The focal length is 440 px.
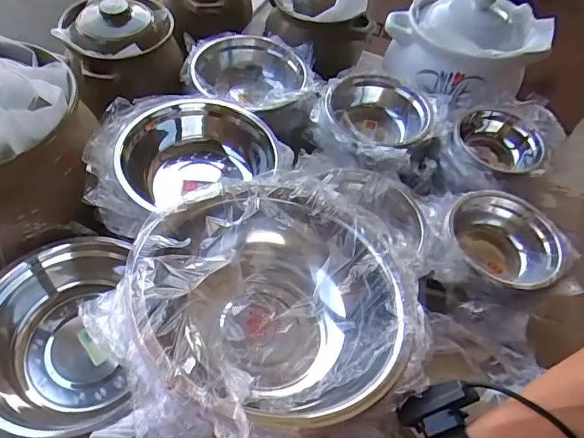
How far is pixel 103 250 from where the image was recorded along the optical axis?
622 mm

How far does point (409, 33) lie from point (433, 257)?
0.47 m

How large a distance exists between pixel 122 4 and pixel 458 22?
0.60 meters

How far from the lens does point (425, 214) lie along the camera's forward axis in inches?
29.30

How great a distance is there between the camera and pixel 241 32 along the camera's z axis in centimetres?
91.0

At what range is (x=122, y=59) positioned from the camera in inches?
29.69

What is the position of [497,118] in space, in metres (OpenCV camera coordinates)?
(0.367, -0.182, 0.849)

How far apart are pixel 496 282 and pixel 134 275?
51.1cm

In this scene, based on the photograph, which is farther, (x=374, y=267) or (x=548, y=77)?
(x=548, y=77)

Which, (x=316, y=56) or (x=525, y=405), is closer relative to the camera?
(x=525, y=405)

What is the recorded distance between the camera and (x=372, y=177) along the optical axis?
774mm

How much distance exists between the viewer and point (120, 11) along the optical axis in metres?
0.77

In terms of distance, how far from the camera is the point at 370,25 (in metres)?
0.95

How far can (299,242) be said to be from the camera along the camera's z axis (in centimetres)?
51.3

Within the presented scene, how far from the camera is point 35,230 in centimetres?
58.8

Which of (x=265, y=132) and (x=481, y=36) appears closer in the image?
(x=265, y=132)

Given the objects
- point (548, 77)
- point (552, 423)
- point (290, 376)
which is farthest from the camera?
point (548, 77)

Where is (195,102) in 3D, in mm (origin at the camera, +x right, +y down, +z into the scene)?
(-162, -196, 735)

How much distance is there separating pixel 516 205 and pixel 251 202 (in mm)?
466

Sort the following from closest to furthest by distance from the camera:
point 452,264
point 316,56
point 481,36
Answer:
point 452,264 → point 481,36 → point 316,56

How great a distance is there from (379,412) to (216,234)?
23.2 cm

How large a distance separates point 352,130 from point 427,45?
0.24 metres

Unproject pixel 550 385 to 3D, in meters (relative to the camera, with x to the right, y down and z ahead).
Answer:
(0.212, 0.138, 0.389)
